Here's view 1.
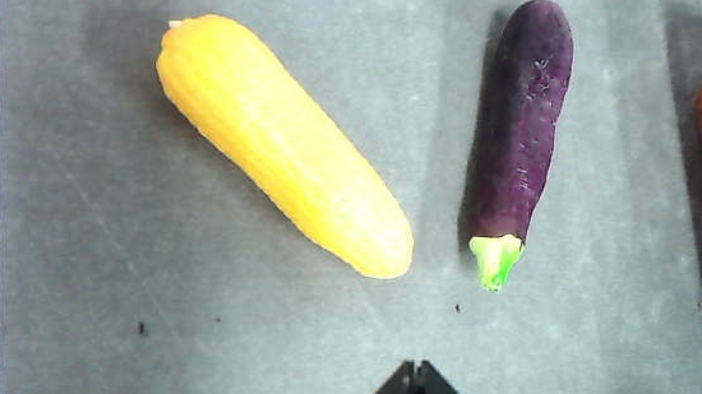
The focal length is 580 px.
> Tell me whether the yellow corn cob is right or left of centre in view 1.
left
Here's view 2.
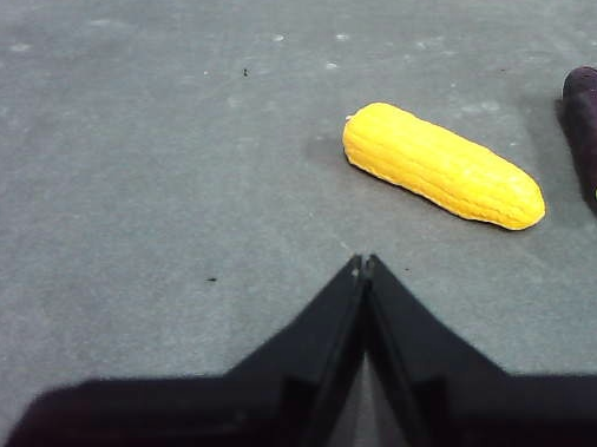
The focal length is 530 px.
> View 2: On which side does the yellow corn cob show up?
right
